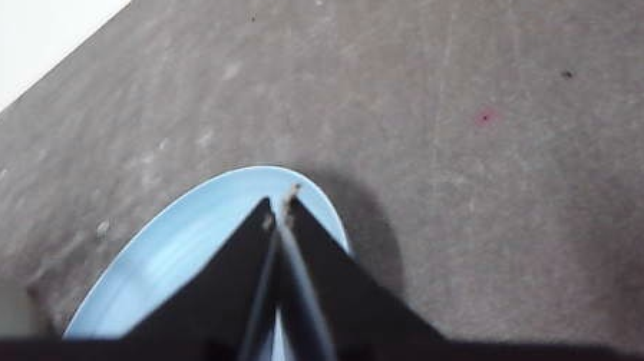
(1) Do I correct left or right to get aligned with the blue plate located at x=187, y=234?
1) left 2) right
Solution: 1) left
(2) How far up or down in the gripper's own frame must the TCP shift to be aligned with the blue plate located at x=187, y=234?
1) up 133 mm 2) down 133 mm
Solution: 2) down 133 mm
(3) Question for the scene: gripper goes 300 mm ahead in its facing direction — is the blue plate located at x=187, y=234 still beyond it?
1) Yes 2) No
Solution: 2) No
